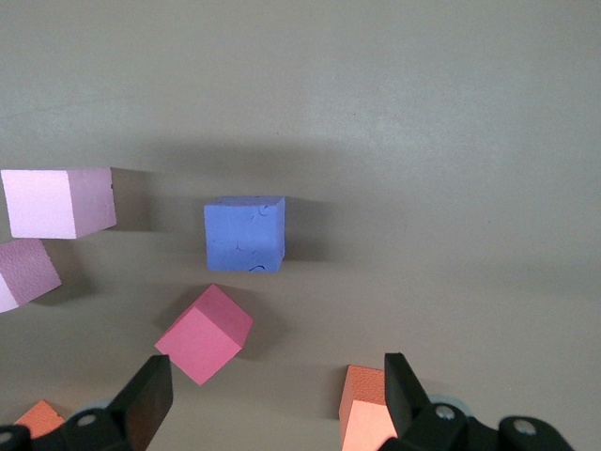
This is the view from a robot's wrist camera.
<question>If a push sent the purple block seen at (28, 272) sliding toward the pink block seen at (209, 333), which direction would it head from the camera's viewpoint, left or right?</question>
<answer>Right.</answer>
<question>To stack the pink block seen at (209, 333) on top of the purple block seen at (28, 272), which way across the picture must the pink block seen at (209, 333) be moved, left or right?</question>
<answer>Left.</answer>
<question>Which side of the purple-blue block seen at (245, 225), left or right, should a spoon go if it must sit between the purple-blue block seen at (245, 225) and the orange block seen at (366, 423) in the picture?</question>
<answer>Right.</answer>
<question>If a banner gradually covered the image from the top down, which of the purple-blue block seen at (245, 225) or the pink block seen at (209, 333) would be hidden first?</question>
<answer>The purple-blue block.</answer>
